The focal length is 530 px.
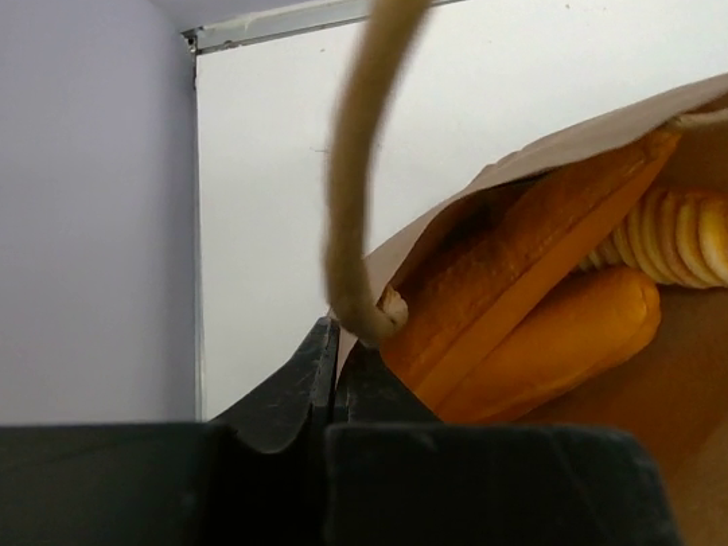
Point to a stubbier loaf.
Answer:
[560, 340]

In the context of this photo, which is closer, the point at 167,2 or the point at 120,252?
the point at 120,252

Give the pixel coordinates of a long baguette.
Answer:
(533, 226)

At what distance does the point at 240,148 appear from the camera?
51.1 cm

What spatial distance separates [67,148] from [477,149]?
0.331 m

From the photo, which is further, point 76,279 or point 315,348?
point 76,279

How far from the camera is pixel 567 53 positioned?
18.39 inches

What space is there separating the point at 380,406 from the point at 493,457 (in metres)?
0.053

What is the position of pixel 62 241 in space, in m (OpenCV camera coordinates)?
(-0.215, -0.023, 0.372)

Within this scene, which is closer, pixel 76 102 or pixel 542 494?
pixel 542 494

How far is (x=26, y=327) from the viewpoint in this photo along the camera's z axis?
0.335 metres

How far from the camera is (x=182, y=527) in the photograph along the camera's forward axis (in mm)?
32

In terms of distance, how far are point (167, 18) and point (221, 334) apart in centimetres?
33.4

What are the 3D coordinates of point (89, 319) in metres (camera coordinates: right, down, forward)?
(-0.206, 0.035, 0.392)

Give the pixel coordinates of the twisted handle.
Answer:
(358, 139)

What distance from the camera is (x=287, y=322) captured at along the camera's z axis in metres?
0.472

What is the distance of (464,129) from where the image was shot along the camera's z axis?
472 millimetres

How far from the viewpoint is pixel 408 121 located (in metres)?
0.484

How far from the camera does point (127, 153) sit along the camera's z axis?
45.5cm

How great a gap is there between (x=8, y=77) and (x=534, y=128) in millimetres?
402
